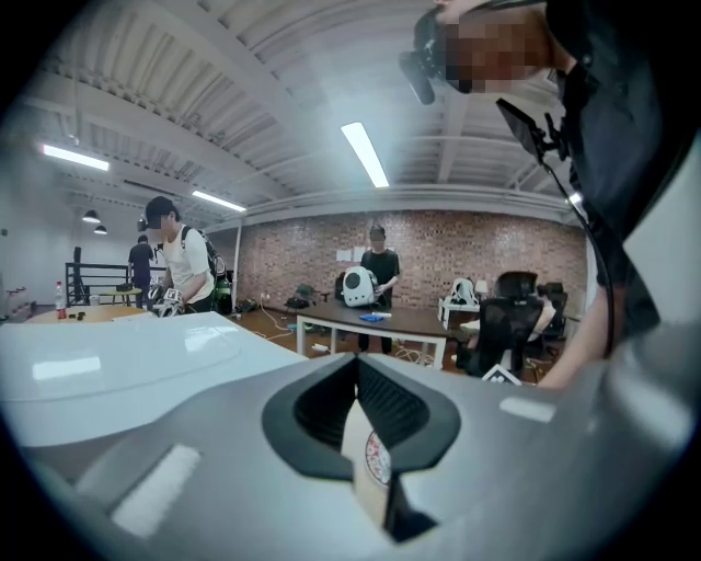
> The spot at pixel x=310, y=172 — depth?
roughly 2.80m
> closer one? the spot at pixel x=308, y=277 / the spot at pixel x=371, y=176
the spot at pixel x=371, y=176
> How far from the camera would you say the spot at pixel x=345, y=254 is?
roughly 3.26m
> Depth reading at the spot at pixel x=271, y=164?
roughly 2.48m
